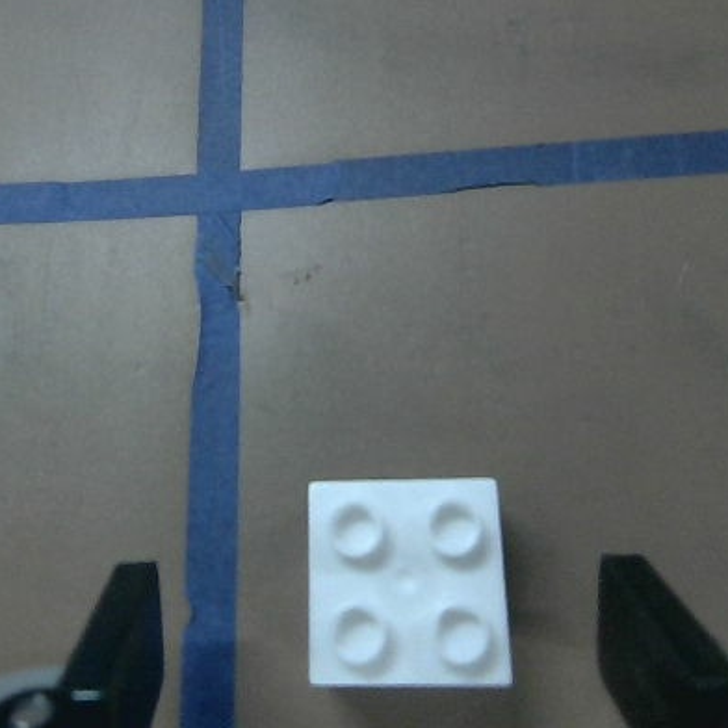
(1) In its own camera frame, must the tool tip rise or drop to point straight at the white block?
Solution: up
(2) The gripper needs to line up with the white block; what side-to-side move does that take?
Solution: right by 3 millimetres
